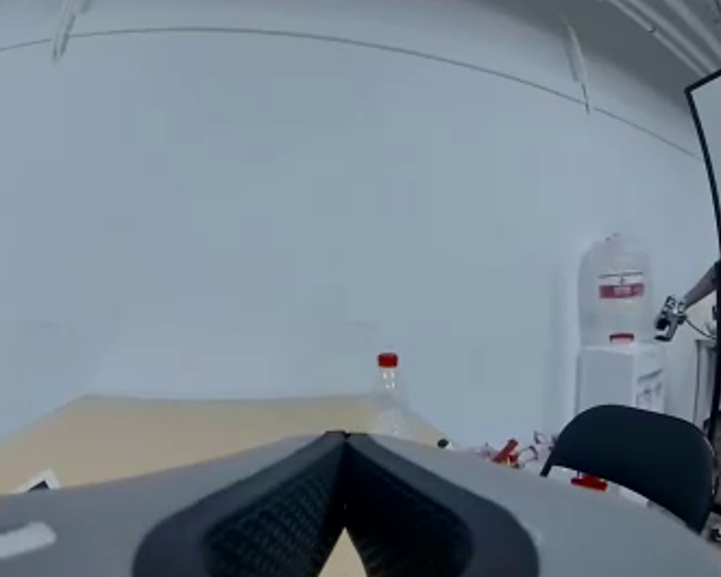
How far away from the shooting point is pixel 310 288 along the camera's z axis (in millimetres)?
1013

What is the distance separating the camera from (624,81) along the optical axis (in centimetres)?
151.3

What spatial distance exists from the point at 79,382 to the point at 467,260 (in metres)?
1.357

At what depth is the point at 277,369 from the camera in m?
0.978

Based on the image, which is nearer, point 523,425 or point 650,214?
point 523,425

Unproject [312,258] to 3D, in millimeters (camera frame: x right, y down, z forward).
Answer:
(-149, -95, 1017)

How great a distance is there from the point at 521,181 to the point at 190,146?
1.240 m

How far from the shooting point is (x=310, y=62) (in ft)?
3.409

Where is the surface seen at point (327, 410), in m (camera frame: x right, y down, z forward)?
(-0.087, 0.332, 0.866)

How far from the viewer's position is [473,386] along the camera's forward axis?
114.1 cm

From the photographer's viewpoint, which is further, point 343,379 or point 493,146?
point 493,146

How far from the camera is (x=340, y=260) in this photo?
1.039m

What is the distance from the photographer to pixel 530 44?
132.2 cm

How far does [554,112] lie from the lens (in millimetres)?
1319

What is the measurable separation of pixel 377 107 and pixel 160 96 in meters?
0.761

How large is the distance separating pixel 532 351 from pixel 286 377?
0.932m

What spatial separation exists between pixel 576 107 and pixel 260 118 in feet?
4.934

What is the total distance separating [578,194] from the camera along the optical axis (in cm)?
132.1

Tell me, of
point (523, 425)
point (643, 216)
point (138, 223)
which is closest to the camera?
point (138, 223)

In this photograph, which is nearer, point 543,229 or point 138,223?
point 138,223

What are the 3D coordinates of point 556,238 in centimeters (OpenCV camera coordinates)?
(82.5, -20.6, 127.1)

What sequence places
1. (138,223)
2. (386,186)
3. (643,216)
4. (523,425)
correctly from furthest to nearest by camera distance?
(643,216), (523,425), (386,186), (138,223)

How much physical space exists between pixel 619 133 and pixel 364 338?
1.776 m
